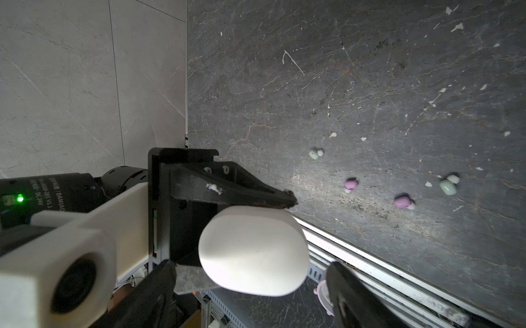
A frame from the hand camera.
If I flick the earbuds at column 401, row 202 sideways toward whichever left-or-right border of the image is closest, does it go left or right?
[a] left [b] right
b
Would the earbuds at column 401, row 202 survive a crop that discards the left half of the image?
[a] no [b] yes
b
